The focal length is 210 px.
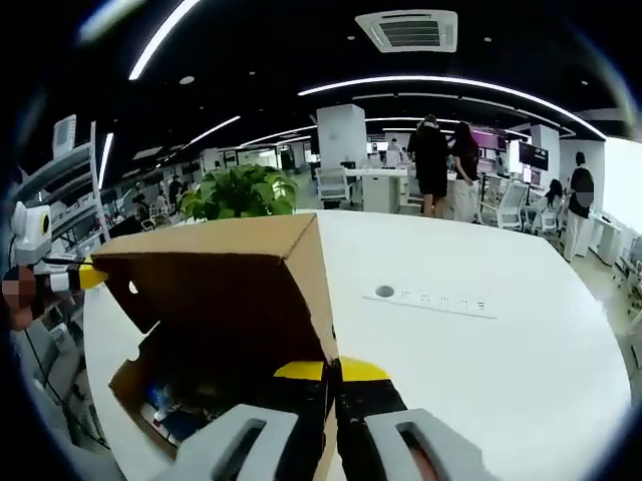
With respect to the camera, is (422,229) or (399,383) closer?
(399,383)

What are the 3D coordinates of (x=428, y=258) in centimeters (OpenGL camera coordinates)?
(27.6, -0.2, -55.1)

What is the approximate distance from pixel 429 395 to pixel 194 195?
717mm

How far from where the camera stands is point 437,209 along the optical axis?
250.3 cm

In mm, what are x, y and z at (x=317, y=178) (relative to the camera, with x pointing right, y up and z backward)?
(-201, 1224, -3148)

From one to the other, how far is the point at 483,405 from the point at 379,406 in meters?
0.260

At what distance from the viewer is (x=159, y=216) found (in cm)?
396.2

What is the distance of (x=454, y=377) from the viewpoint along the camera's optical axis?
0.229 meters

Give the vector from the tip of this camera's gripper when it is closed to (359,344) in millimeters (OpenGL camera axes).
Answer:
(35, -84, -190)

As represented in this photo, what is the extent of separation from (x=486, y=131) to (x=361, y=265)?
10.336ft

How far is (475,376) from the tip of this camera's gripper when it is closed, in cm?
25.2

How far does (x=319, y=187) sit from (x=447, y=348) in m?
3.178

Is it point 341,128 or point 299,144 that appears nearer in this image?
point 341,128

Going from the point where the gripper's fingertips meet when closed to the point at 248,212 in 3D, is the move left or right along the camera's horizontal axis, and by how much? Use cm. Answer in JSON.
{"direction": "left", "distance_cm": 23.1}

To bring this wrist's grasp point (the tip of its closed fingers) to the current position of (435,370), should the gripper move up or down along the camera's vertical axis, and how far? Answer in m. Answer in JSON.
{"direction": "down", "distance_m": 0.109}

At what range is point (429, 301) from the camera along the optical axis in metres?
0.390

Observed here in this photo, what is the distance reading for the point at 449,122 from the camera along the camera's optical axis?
13.977ft

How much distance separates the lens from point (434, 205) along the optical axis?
98.00 inches

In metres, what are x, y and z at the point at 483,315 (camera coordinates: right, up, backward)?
(0.298, -0.113, -0.326)

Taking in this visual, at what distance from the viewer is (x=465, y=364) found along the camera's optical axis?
0.801 feet

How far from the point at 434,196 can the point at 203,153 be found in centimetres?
596.8

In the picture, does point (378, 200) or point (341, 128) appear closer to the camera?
point (378, 200)

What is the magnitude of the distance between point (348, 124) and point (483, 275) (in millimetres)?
5305

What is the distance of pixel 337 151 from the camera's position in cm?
488.4

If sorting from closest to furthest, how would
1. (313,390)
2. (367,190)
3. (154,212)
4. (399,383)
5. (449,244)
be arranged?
(313,390) < (399,383) < (449,244) < (367,190) < (154,212)

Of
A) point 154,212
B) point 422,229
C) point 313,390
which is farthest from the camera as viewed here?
point 154,212

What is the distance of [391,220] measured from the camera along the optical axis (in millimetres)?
855
